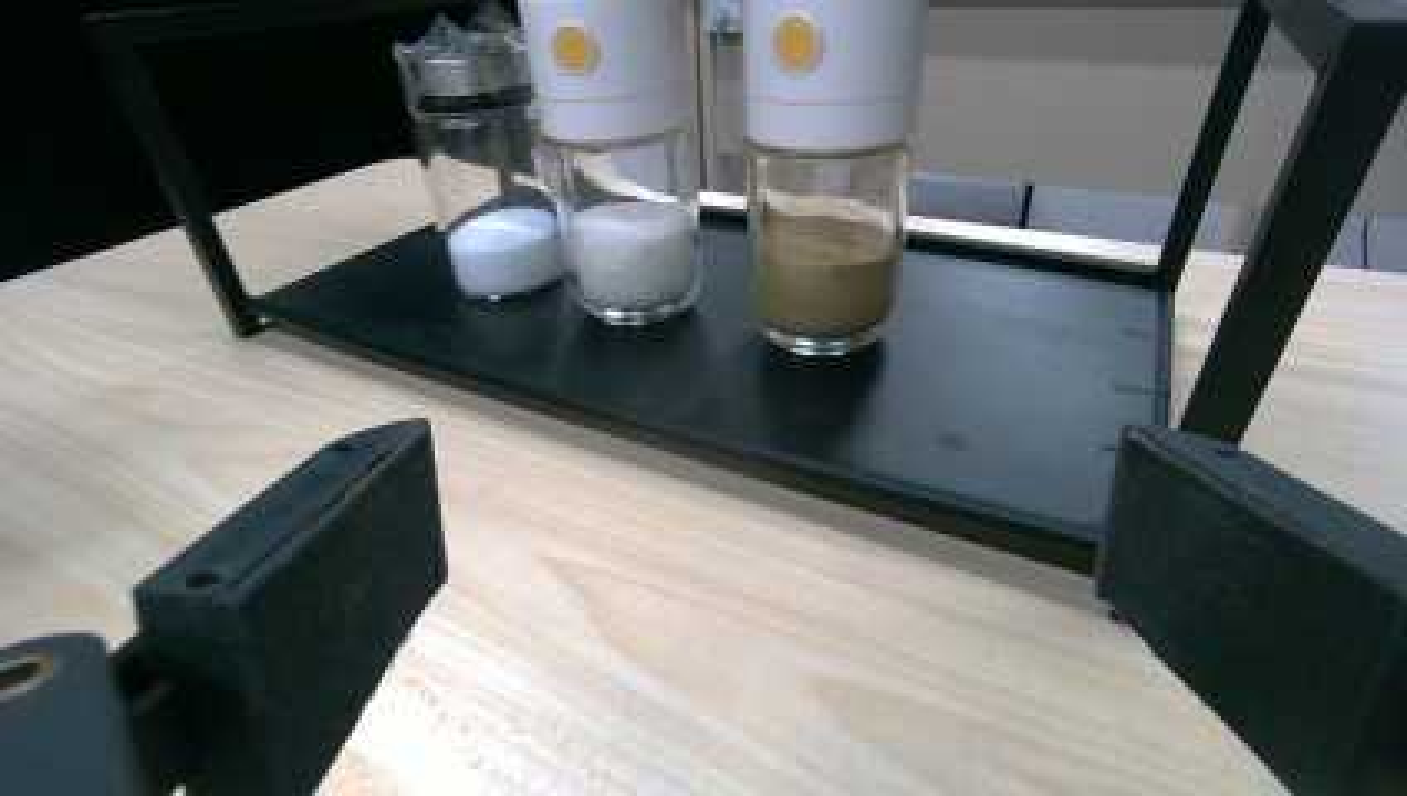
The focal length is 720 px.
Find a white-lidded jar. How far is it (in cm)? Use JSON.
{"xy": [608, 48], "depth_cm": 24.6}
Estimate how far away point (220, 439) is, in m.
0.277
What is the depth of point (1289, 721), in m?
0.068
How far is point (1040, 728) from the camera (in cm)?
16.4
